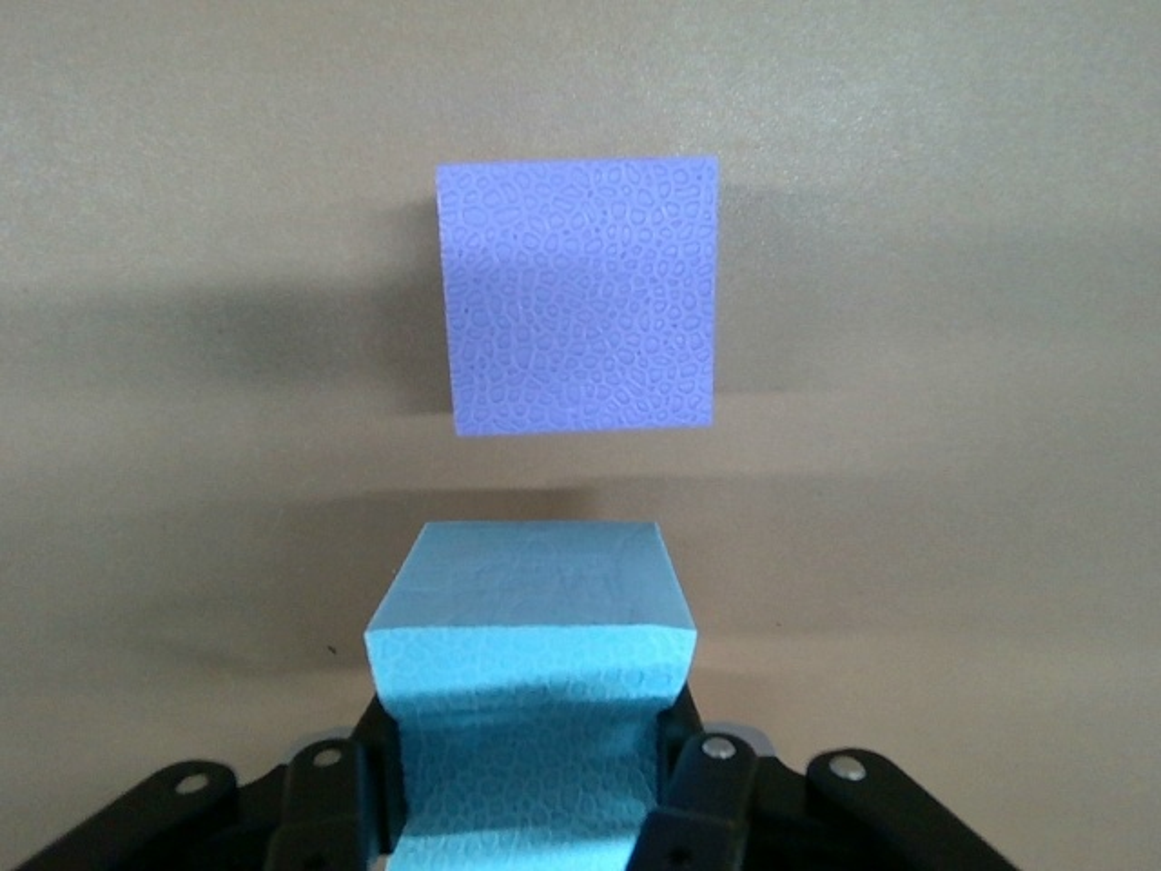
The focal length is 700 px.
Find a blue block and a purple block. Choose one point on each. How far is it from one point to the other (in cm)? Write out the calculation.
Blue block: pixel (530, 645), depth ≈ 12.2 cm
Purple block: pixel (577, 262), depth ≈ 14.3 cm
Offset across the image ≈ 7.2 cm
Depth offset = 14.3 - 12.2 = 2.1 cm
Straight-line distance = sqrt(offset across the image^2 + depth offset^2) = sqrt(7.2^2 + 2.1^2) = 7.5 cm
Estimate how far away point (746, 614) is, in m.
0.244
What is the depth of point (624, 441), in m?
0.223
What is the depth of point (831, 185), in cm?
20.2
